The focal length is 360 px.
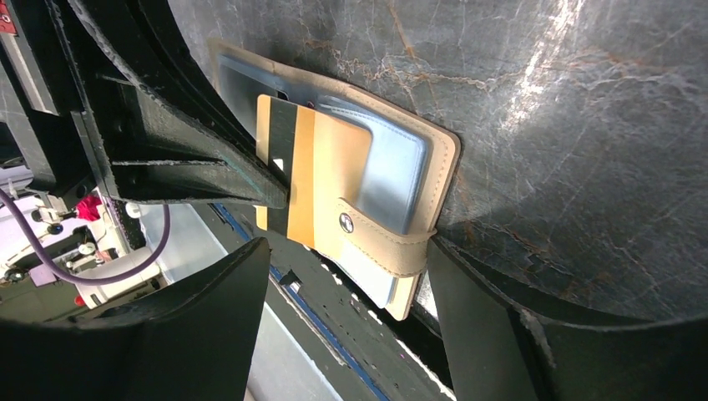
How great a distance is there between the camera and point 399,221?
148 millimetres

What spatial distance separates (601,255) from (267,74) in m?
0.164

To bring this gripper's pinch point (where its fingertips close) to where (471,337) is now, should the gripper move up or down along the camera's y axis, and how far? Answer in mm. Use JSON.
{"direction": "down", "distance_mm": 20}

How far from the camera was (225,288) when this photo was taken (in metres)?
0.096

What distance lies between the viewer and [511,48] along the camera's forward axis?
0.337 ft

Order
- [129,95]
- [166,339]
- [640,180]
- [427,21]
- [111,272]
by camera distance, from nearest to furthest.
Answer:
[166,339] → [640,180] → [427,21] → [129,95] → [111,272]

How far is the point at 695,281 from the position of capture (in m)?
0.089

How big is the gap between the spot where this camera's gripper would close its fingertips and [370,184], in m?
0.027

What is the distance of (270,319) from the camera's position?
35.1cm

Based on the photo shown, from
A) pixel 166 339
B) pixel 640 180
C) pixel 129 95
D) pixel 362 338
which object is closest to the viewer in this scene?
pixel 166 339

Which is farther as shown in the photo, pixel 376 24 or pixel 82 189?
pixel 82 189

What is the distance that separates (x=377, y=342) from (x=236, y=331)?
0.129m

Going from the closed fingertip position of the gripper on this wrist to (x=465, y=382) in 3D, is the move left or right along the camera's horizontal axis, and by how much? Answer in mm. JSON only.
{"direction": "right", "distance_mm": 34}

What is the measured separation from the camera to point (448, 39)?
0.382 feet

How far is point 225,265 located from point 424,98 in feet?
0.292

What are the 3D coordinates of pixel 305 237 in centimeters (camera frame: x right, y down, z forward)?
(-2.5, 1.9, 19.8)

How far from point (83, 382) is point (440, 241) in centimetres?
11.0

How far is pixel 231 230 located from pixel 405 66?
0.842 feet

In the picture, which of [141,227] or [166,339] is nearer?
[166,339]

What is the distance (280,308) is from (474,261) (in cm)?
23.8

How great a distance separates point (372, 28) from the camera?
13.8cm

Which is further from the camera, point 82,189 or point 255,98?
point 255,98

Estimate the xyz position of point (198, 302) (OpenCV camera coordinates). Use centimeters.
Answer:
(-3.5, 2.3, 8.1)

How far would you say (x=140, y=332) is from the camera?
0.192 feet

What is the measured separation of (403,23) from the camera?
5.01 inches

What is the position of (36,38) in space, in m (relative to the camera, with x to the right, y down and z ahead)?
(-0.105, -0.054, 0.119)

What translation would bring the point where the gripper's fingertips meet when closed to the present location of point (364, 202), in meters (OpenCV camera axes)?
(0.007, -0.017, 0.010)
